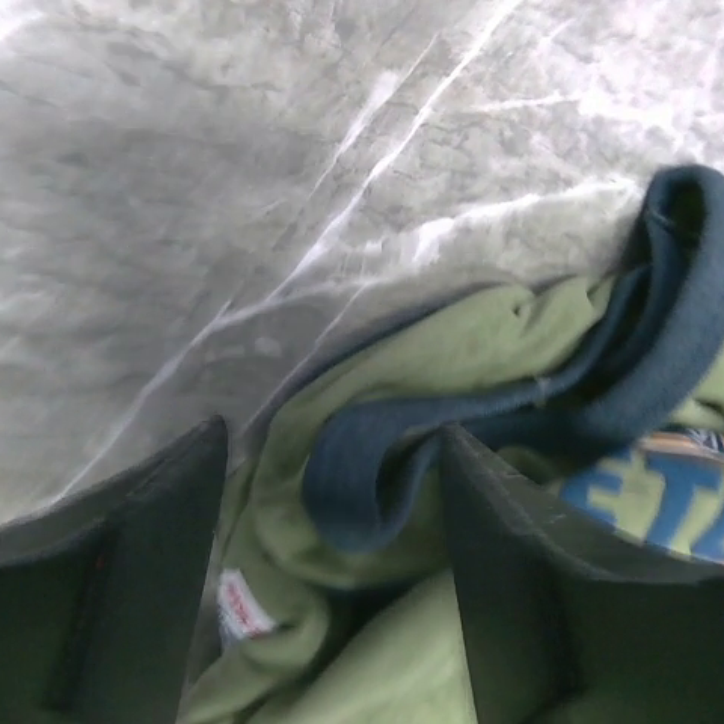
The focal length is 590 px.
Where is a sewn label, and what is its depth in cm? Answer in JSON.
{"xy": [245, 619], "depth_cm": 17.5}
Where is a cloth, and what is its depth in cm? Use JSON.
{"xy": [308, 667], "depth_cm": 17.1}
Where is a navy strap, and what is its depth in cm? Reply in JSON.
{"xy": [656, 340], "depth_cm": 17.9}
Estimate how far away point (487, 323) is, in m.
0.178
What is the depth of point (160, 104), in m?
0.126
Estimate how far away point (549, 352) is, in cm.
19.0
